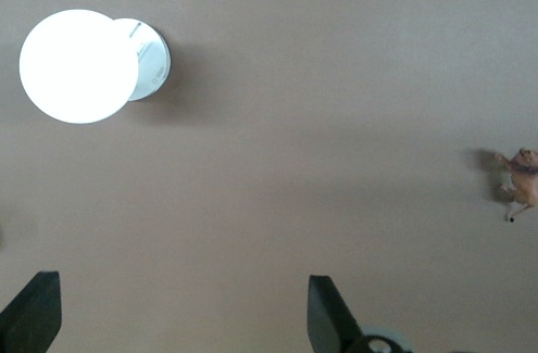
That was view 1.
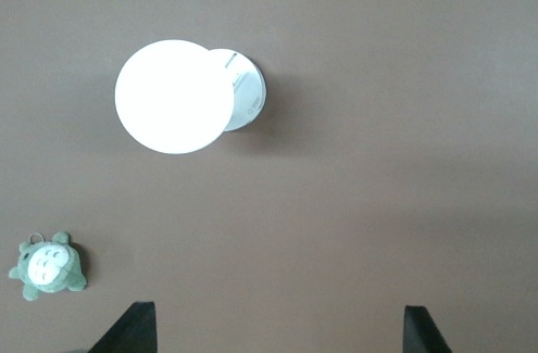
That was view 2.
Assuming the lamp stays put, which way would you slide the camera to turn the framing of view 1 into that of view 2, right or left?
left
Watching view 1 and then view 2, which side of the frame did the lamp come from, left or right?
left
